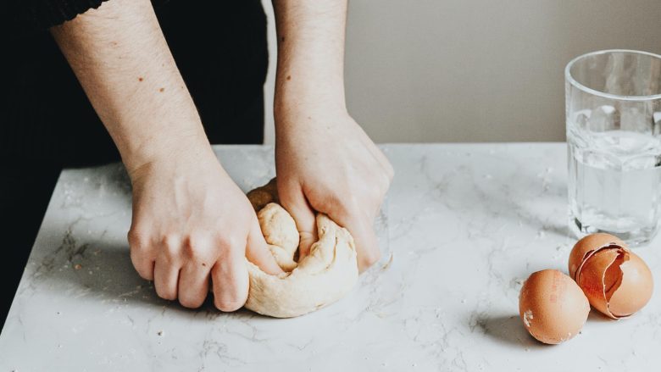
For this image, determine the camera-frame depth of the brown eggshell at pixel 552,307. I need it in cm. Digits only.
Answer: 78.0
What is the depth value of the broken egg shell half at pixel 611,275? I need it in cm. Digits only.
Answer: 80.9
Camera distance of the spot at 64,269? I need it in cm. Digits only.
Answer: 88.5
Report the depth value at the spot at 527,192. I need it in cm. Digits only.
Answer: 95.6
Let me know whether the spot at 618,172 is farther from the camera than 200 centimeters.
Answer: no
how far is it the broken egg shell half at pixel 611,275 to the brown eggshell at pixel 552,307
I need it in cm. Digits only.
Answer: 5.8
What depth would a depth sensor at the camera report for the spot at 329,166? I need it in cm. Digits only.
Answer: 87.2
